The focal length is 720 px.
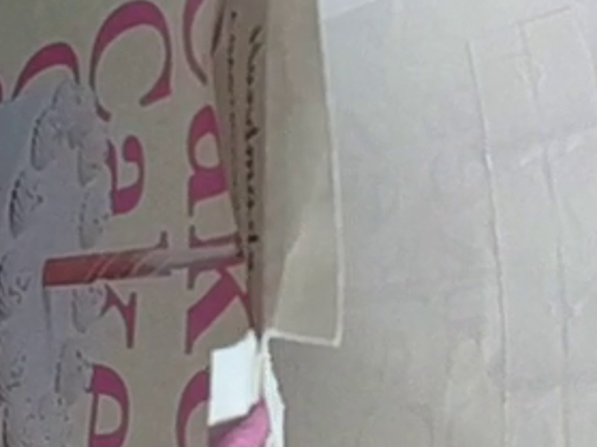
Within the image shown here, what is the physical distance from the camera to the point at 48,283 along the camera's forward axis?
15.6 cm

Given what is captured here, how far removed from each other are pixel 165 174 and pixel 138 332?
0.030 m

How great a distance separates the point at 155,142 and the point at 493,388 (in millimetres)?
170

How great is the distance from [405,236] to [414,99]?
0.049 m

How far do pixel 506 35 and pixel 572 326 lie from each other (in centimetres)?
10.7

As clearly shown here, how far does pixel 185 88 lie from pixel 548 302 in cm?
17.5

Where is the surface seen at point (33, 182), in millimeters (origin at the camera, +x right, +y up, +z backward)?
(-64, 9, -167)

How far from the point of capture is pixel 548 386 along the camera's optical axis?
0.248m

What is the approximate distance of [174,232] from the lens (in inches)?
5.02

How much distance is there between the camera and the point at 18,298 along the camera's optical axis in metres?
0.164

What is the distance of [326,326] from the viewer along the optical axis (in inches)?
4.10

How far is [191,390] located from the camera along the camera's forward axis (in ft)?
0.384

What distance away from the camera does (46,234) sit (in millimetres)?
160

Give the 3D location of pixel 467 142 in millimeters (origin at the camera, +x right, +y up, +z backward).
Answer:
(61, 28, -253)

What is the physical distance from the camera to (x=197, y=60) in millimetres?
130

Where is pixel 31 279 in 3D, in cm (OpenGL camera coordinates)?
(-6.3, -1.4, -16.2)

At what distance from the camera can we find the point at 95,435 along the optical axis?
13.6 cm
